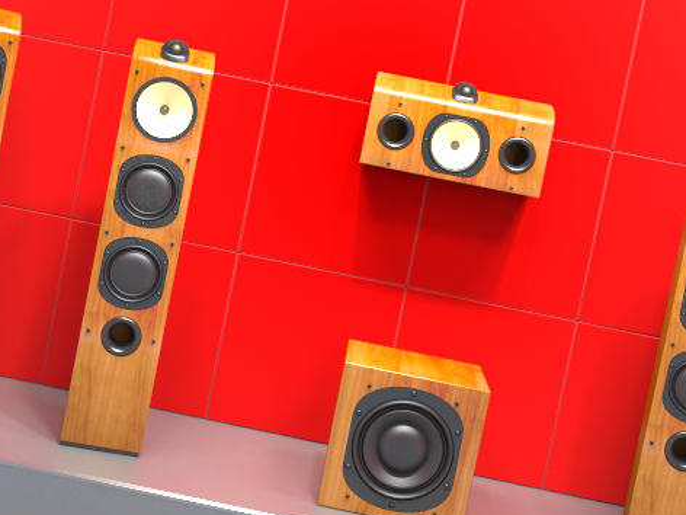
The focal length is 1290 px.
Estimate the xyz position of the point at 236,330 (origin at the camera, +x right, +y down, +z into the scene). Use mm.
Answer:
(-312, 213, 3774)

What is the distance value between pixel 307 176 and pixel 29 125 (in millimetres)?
828

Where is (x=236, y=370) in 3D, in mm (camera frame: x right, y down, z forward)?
(-313, 328, 3785)

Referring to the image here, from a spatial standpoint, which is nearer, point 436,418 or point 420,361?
point 436,418

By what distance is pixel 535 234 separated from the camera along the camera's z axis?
372 centimetres

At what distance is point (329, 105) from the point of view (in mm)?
3704

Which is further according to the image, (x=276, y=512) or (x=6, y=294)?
(x=6, y=294)

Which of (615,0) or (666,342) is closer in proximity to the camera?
(666,342)

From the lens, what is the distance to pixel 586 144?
145 inches

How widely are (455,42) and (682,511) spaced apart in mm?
1411

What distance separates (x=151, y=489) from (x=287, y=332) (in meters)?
0.85

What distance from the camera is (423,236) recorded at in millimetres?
3730

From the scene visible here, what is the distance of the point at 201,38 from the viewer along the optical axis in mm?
3697

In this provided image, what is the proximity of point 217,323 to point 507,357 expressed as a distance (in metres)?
0.85

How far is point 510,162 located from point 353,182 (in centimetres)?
45

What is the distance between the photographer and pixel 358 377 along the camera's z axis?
3.15 m

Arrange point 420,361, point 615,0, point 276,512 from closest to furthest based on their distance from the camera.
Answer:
1. point 276,512
2. point 420,361
3. point 615,0

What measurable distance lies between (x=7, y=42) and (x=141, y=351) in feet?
2.77

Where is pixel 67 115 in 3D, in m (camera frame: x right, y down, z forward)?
(-0.80, -0.41, 3.73)

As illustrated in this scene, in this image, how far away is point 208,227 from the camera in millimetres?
3749

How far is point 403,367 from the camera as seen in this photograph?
324cm

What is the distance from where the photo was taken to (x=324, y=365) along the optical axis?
3.78 m

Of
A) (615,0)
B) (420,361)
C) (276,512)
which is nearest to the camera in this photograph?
(276,512)
